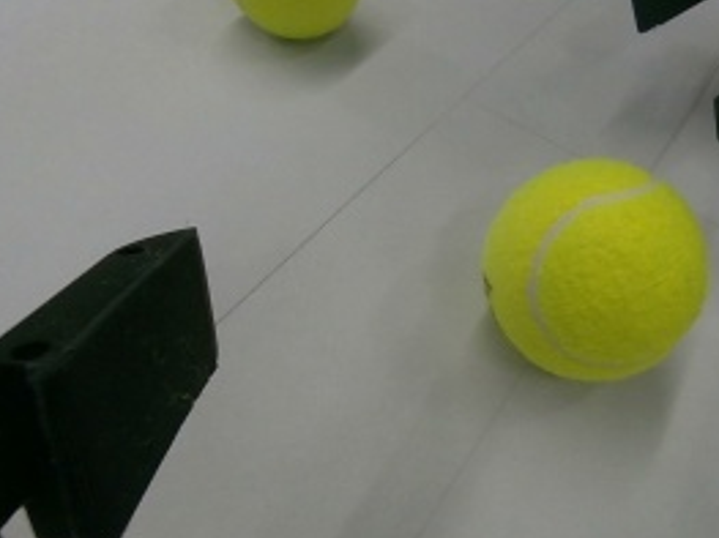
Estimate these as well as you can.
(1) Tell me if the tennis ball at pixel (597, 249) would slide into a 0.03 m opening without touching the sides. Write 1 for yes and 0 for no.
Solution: 0
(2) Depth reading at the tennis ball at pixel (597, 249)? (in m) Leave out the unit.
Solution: 0.154
